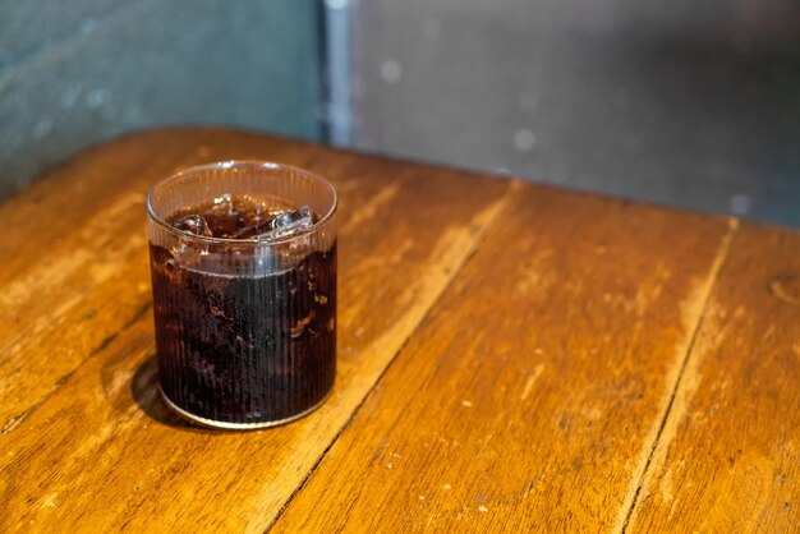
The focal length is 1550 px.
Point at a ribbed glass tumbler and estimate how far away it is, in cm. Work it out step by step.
Position in the image: (244, 291)
Edges: (239, 161), (247, 427)
Span in pixels = sqrt((247 - 239)^2 + (427 - 161)^2) = 266 px
Physical span: about 11.2 cm
Depth = focal length * physical span / span in pixels = 1550 * 11.2 / 266 = 65.3 cm
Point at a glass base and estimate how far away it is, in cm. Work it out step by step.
Position in the image: (237, 424)
Edges: (170, 409), (321, 405)
Span in pixels = sqrt((321 - 170)^2 + (409 - 405)^2) = 151 px
Physical span: about 6.5 cm
Depth = focal length * physical span / span in pixels = 1550 * 6.5 / 151 = 66.7 cm
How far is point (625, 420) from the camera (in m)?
0.683
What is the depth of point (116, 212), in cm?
85.3
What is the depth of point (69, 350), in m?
0.714
